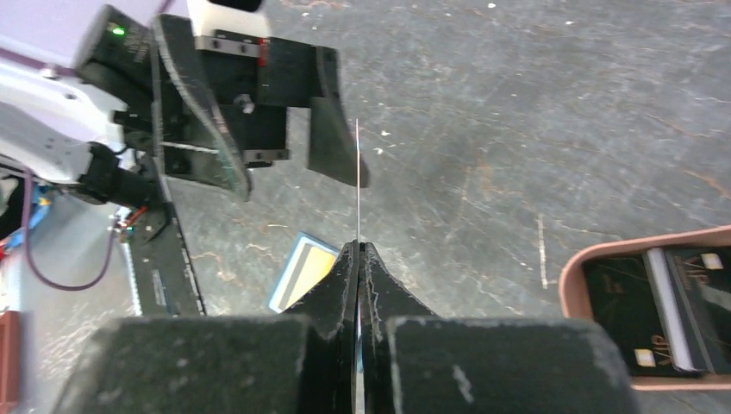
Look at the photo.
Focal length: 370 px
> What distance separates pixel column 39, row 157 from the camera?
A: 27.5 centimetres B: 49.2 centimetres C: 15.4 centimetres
B
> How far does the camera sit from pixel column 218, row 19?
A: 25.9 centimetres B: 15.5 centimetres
A
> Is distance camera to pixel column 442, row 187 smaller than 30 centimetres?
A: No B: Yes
A
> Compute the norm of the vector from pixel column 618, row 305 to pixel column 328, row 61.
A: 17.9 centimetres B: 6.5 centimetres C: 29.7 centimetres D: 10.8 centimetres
C
